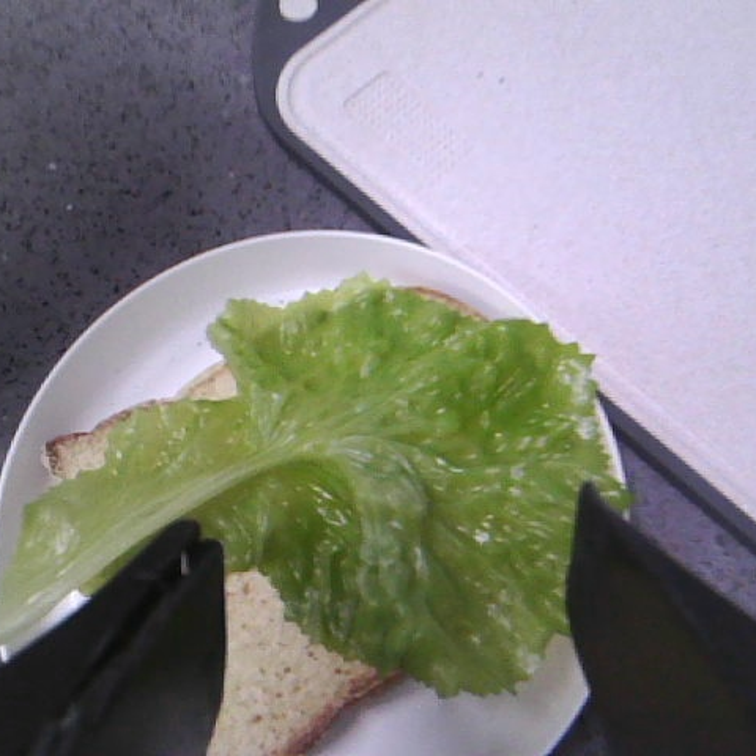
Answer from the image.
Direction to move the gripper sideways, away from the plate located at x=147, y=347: right.
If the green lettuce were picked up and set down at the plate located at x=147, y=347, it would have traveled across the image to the left.
